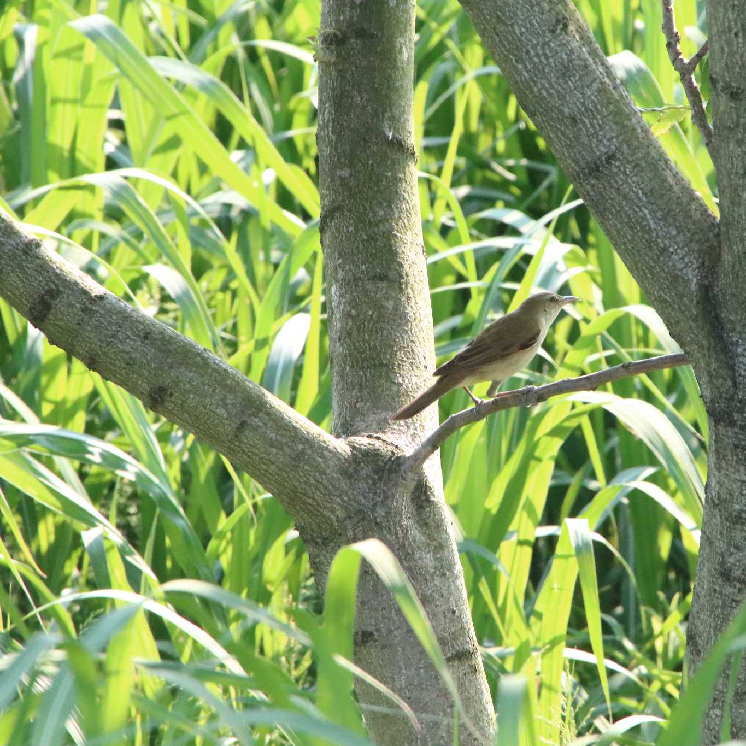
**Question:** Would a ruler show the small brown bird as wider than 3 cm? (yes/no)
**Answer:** Yes.

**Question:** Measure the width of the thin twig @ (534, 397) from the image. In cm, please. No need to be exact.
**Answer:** 1

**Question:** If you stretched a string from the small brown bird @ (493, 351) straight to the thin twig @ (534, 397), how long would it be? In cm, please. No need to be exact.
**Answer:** 24

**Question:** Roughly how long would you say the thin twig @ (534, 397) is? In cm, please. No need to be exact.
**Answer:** 19

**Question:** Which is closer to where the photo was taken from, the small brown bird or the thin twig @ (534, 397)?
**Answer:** thin twig

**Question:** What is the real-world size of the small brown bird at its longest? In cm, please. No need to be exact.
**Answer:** 18

